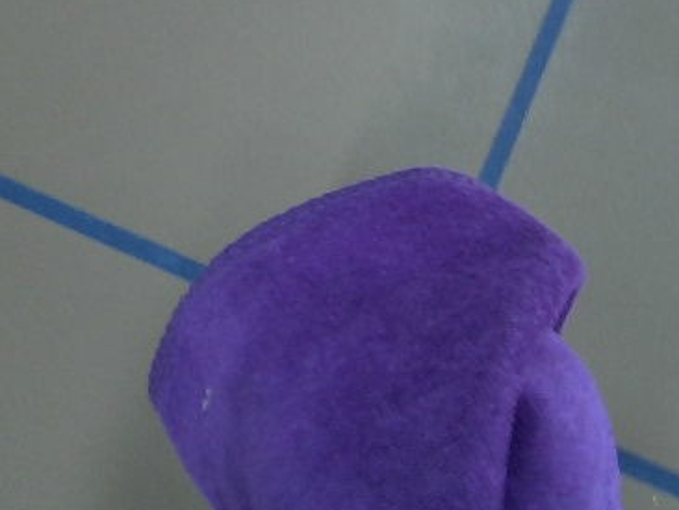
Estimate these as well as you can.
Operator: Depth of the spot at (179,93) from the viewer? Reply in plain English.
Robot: It's about 44.3 centimeters away.
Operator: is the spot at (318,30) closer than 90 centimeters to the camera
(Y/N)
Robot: Y.
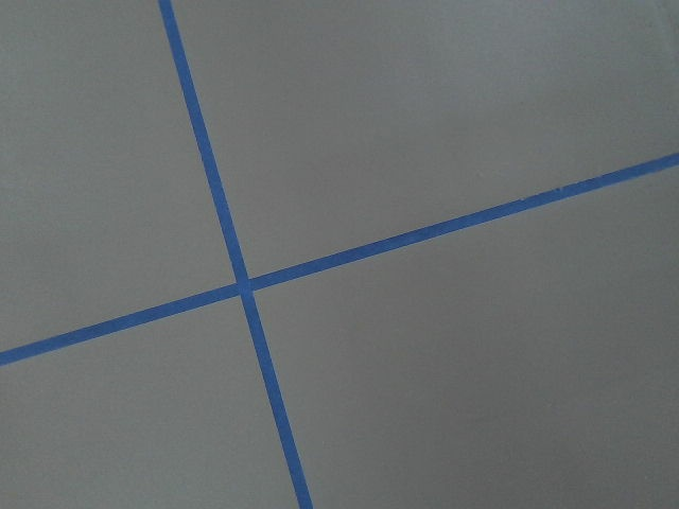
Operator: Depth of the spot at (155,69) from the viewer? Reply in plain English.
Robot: It's about 39.7 centimeters away.
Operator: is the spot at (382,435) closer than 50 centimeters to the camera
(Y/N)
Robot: Y.
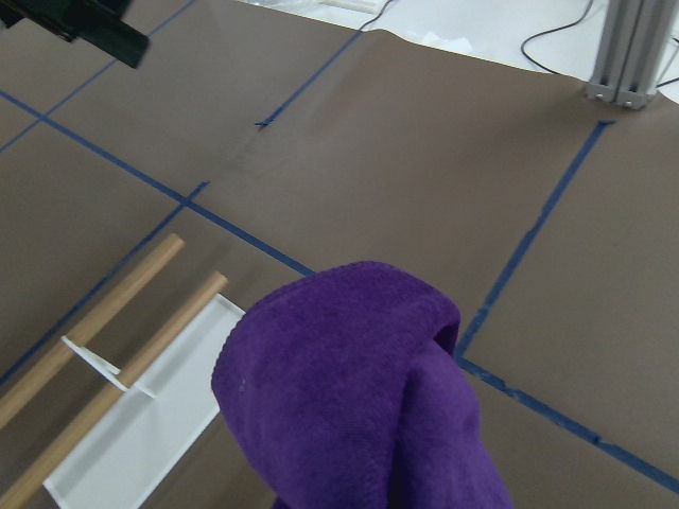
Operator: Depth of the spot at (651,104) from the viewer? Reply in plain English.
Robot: It's about 56.5 centimeters away.
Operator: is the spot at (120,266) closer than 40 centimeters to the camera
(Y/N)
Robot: N.
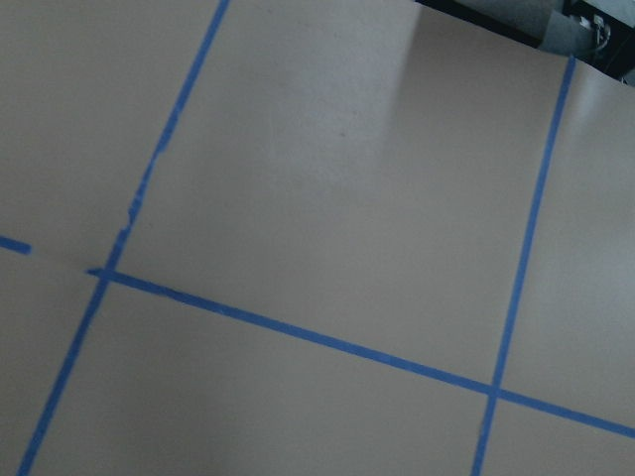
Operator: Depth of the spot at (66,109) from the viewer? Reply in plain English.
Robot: It's about 44.9 centimeters away.
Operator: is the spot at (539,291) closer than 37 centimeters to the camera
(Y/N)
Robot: N.
